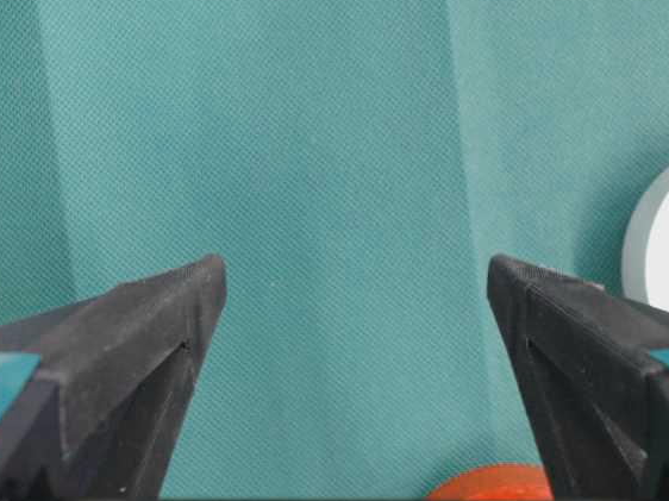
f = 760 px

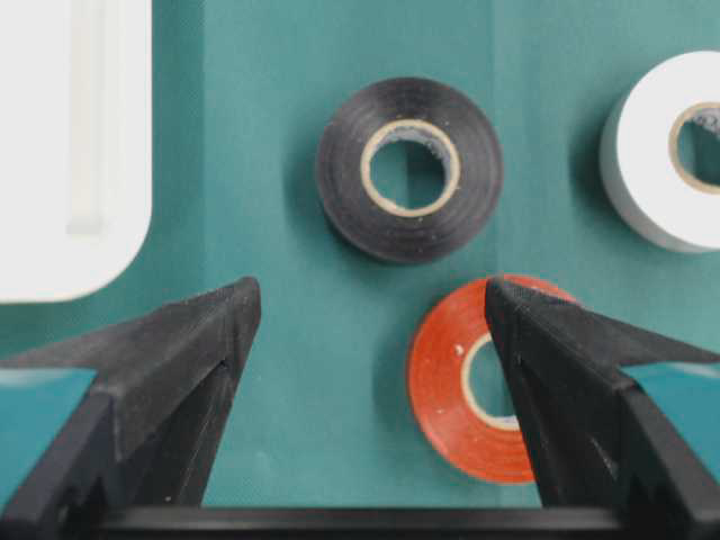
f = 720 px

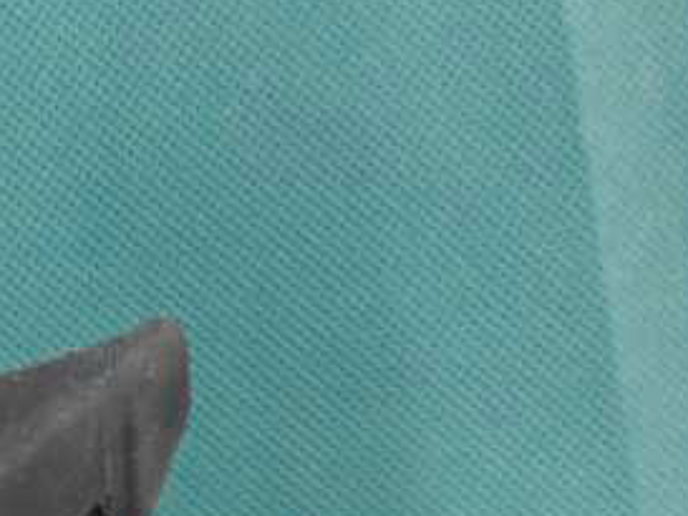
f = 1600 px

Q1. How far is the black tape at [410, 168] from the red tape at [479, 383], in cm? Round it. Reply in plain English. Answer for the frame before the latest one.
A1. The distance is about 9cm.

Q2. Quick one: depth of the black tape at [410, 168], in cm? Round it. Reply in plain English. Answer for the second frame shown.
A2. It's about 28cm away.

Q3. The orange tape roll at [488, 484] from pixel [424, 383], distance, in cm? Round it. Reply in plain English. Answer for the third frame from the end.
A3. I'd say 3cm.

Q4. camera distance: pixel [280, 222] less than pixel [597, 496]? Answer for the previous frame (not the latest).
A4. No

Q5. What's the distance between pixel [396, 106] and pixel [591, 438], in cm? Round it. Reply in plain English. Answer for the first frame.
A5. Best guess: 12cm.

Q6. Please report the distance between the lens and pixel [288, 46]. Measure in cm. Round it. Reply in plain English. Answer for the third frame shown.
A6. Roughly 22cm from the viewpoint.

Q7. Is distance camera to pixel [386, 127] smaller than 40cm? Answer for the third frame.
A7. Yes

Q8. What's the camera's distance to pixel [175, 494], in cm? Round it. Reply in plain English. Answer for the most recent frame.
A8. It's about 21cm away.

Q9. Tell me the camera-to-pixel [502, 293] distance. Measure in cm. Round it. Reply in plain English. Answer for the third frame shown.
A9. About 21cm from the camera.

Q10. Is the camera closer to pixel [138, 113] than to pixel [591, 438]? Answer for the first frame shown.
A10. No

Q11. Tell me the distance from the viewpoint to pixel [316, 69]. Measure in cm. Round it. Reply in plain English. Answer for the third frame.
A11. Approximately 22cm.

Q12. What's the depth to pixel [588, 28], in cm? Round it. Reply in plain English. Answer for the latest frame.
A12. About 21cm.

